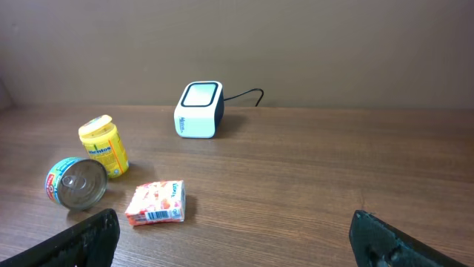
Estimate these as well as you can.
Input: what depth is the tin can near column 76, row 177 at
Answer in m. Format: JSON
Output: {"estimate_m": 0.337}
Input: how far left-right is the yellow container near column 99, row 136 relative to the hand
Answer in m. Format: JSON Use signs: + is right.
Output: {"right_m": -0.217}
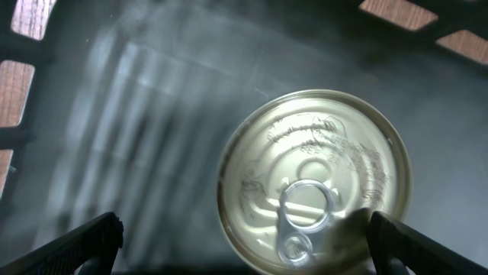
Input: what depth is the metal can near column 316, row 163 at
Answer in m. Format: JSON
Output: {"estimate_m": 0.120}
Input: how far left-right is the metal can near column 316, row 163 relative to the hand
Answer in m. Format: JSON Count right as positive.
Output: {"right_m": 0.036}
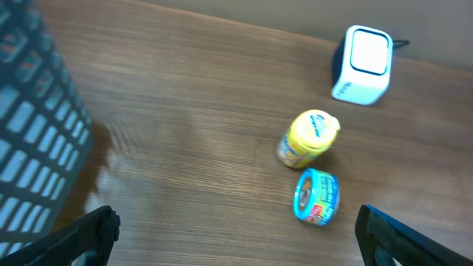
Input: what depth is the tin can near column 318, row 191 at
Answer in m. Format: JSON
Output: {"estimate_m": 0.305}
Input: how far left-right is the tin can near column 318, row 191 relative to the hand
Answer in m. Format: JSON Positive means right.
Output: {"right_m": 0.104}
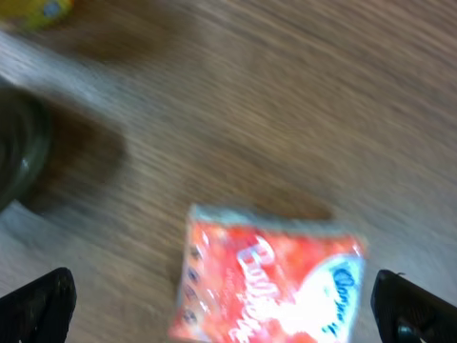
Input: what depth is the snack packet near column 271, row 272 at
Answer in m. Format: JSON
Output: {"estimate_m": 0.112}
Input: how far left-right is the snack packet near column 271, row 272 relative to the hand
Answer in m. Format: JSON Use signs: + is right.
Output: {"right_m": 0.018}
